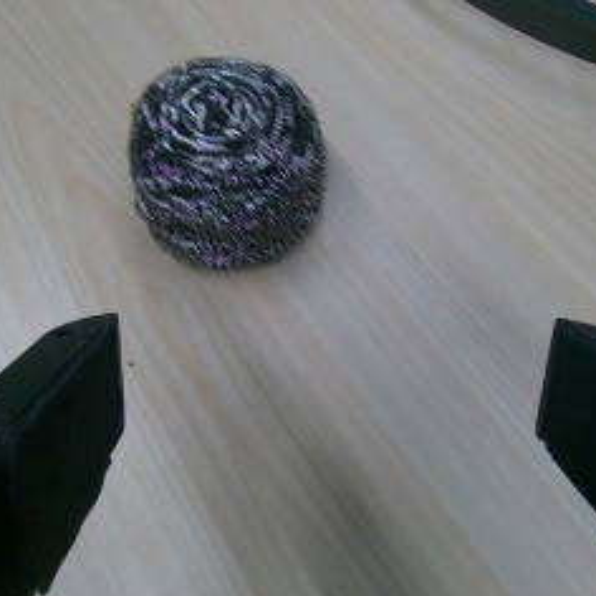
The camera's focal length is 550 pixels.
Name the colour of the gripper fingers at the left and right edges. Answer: The gripper fingers are black.
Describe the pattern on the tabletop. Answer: Streaky wood grain
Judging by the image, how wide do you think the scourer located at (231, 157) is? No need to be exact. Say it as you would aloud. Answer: five centimetres
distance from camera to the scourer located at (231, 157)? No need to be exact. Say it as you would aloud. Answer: fifteen centimetres
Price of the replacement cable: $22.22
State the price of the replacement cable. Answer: $22.22
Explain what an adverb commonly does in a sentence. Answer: An adverb commonly modifies a verb, an adjective or another adverb.
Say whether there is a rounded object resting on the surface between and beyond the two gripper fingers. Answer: Yes, there is.
